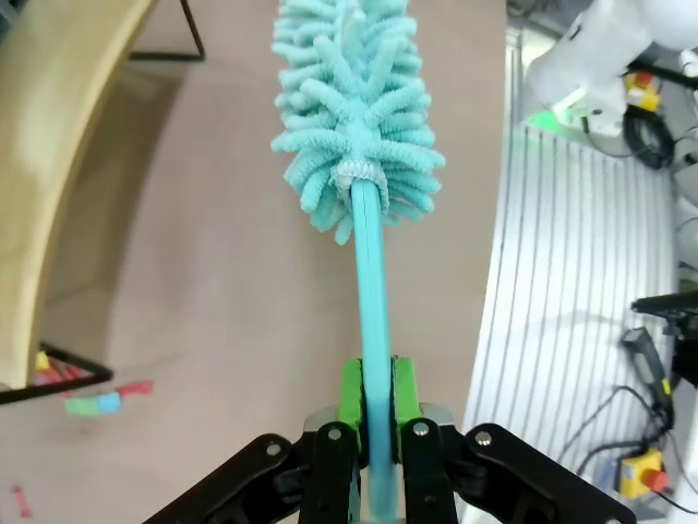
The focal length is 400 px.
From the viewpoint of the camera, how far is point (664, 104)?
676mm

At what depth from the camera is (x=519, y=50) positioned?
2.154ft

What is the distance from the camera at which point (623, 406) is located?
1.840ft

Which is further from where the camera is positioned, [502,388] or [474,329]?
[502,388]

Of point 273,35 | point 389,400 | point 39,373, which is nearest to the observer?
point 389,400

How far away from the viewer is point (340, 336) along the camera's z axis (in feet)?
1.35

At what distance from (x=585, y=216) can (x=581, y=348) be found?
0.759 ft

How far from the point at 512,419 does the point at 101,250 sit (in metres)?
0.61

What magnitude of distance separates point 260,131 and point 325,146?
33.7 cm

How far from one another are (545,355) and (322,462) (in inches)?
22.70

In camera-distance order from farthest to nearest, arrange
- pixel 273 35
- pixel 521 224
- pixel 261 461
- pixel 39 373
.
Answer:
1. pixel 521 224
2. pixel 273 35
3. pixel 39 373
4. pixel 261 461

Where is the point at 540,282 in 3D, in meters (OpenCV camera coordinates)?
(0.302, 0.022, 0.588)

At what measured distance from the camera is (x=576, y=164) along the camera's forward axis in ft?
2.08

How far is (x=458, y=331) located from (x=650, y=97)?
67.4 centimetres

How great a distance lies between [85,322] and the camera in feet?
1.26

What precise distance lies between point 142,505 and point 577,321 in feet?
2.25

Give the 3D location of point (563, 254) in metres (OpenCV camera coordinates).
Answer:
(0.353, -0.022, 0.600)

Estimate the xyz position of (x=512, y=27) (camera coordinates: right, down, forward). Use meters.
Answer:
(0.332, -0.499, 0.671)

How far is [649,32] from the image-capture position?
0.38 m

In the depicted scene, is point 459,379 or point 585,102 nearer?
point 459,379

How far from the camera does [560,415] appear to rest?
0.55m

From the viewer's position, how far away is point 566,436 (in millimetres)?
546

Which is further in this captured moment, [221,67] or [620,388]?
[620,388]
